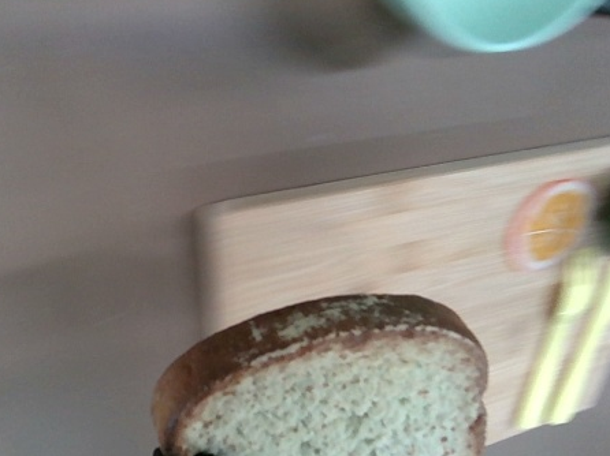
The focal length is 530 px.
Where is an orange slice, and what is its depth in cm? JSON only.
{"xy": [547, 225], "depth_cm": 31.3}
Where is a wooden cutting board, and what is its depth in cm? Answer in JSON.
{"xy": [420, 231], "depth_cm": 28.6}
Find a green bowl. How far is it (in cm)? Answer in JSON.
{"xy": [480, 6], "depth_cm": 21.7}
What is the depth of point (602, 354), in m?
0.415
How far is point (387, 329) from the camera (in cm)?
14.4
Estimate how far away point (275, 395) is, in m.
0.142
